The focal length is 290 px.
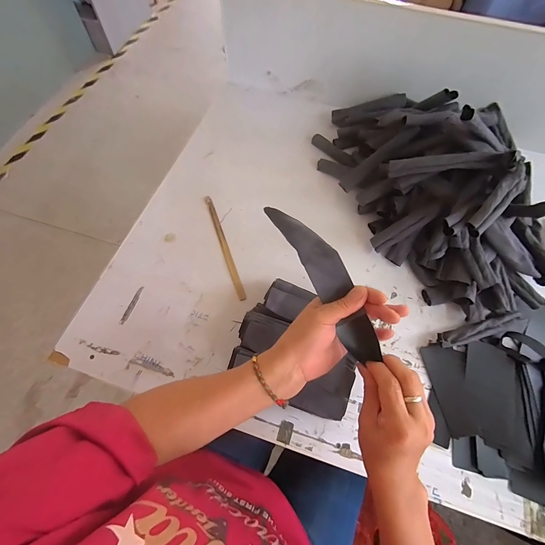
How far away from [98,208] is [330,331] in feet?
5.961

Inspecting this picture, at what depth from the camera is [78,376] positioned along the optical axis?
4.013 feet

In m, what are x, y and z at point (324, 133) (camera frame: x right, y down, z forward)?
(0.143, -0.381, 0.803)

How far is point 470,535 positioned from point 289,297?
50.49 inches

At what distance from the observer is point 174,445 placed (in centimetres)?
33.2

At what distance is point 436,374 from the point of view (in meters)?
0.523

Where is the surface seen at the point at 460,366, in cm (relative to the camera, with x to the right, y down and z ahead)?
(33.9, 16.8, 52.8)

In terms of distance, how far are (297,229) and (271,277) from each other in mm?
249

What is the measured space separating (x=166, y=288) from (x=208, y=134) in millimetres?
449

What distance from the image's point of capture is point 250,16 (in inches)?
29.51

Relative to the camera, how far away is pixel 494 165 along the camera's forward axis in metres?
0.516

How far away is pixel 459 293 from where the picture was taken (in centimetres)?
55.6

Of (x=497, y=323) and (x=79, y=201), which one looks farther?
(x=79, y=201)

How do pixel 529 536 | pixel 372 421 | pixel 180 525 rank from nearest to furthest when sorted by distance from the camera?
pixel 180 525, pixel 372 421, pixel 529 536

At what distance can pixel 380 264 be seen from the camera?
2.063 feet

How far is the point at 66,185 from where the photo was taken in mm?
1740

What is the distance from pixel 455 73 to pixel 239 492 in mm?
1110

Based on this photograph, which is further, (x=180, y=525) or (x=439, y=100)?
(x=439, y=100)

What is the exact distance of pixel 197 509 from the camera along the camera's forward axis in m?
0.272

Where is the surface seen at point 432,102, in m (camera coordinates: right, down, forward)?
(0.335, -0.355, 0.613)

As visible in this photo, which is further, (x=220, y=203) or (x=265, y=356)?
(x=220, y=203)

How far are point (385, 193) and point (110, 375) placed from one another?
650mm

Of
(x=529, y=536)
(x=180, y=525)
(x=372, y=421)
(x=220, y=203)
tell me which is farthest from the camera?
(x=220, y=203)
